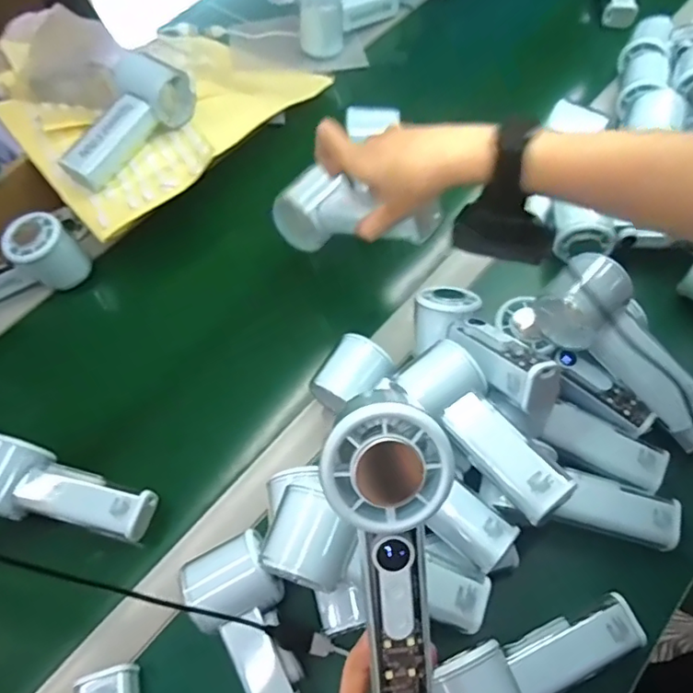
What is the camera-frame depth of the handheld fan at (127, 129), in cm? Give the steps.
Opposite edges: (162, 61), (94, 191)
True span across the line of sight ≈ 15.1 cm
Span in the image = √((162 − 94)² + (191 − 61)²) = 147 px
Focal length ≈ 550 px
Distance = focal length × true span ÷ span in the image = 550 × 15.1 ÷ 147 = 56.5 cm
